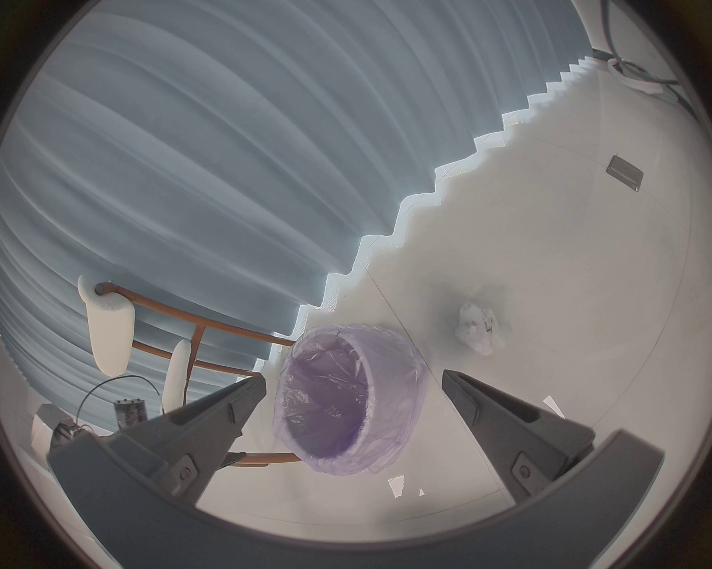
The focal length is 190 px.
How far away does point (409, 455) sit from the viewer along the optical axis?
1.111ft

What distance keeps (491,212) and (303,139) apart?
0.502 m

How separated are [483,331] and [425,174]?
0.475m

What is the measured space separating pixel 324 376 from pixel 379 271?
36.3cm

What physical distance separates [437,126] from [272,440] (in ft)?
4.287

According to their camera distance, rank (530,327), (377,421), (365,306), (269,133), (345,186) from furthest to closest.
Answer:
(365,306), (345,186), (269,133), (530,327), (377,421)

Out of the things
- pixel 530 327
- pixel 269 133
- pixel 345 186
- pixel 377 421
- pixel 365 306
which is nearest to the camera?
pixel 377 421

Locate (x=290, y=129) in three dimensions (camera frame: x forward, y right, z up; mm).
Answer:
(335, -141, 335)

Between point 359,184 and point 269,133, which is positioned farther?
point 359,184

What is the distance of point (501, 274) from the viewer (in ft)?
1.214

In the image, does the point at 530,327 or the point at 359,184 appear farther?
the point at 359,184

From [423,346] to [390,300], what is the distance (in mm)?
164

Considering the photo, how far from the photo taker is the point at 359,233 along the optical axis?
0.675m

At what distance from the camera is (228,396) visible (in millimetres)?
62

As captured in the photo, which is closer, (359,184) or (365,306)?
(359,184)

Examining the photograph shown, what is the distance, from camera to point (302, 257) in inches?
25.75

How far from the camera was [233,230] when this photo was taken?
484mm

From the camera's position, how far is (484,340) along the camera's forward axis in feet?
1.041

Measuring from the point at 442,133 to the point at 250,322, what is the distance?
90.1cm

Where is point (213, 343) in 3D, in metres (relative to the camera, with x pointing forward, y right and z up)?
(0.643, -0.568, -0.238)

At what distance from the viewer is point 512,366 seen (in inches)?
11.51

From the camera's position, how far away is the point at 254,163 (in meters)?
0.398

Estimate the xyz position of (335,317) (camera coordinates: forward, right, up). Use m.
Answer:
(0.675, -0.072, -0.118)
